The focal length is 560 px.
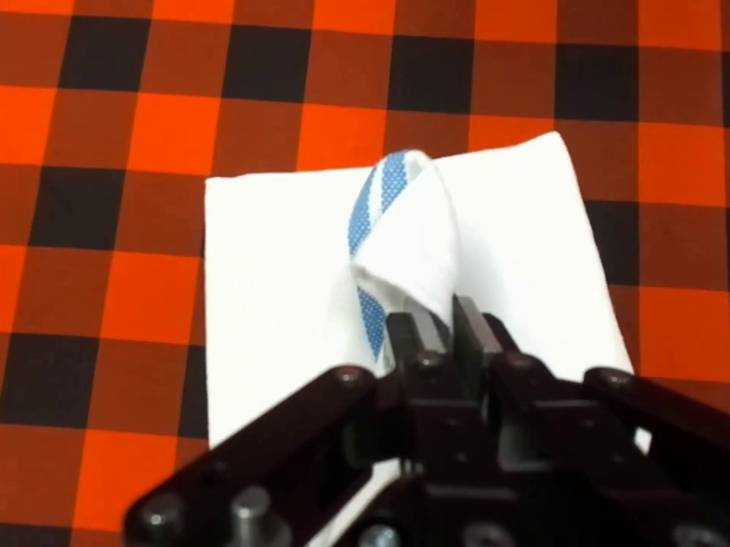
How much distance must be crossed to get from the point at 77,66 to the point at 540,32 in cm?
23.1

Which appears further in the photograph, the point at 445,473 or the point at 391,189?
the point at 391,189

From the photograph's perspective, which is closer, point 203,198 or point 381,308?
point 381,308

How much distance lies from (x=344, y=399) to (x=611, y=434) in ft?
0.160

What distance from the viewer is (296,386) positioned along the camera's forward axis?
24.4 centimetres

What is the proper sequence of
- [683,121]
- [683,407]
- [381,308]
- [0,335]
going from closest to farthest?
[683,407], [381,308], [0,335], [683,121]

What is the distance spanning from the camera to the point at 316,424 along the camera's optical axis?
10.5 centimetres

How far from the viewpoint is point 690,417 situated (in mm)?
112

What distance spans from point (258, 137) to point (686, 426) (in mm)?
216

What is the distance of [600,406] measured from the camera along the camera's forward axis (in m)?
0.108

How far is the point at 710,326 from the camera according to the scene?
259 millimetres

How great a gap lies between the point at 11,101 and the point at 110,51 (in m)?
0.054

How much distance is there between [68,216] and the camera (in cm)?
25.7

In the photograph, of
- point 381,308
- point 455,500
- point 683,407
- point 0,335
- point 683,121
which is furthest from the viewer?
point 683,121

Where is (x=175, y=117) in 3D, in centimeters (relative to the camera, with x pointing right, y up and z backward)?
(-9.3, 7.6, -26.8)

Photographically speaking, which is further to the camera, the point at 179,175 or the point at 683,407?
the point at 179,175

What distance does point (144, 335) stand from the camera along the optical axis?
24.8 centimetres

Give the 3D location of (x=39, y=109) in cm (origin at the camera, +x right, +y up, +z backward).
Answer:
(-16.0, 8.1, -26.6)

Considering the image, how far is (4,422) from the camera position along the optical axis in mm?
239

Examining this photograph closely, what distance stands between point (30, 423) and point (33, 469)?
0.020 m

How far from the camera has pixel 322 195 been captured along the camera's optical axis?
260 mm

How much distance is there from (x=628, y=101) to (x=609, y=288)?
0.305ft

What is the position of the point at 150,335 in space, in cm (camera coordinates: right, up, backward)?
(-9.8, -2.8, -24.8)
